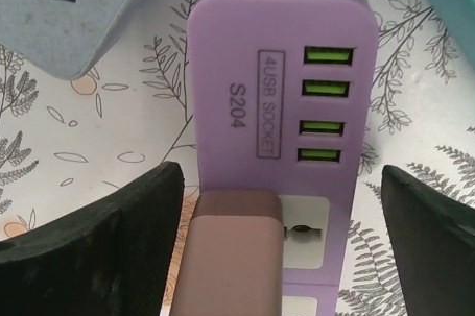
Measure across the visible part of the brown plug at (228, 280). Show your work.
Physical span ≈ 2.6 cm
Edge pixels: (178, 280), (281, 281)
Apparent span = √((281 - 178)² + (281 - 280)²) = 103 px
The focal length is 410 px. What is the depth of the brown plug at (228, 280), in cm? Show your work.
Distance = focal length × physical span / apparent span = 410 × 2.6 / 103 = 10.3 cm
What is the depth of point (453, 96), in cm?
14.3
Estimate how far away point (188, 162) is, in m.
0.162
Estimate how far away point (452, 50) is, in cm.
13.5
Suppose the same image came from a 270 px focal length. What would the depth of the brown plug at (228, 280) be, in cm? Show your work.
Distance = focal length × physical span / apparent span = 270 × 2.6 / 103 = 6.8 cm
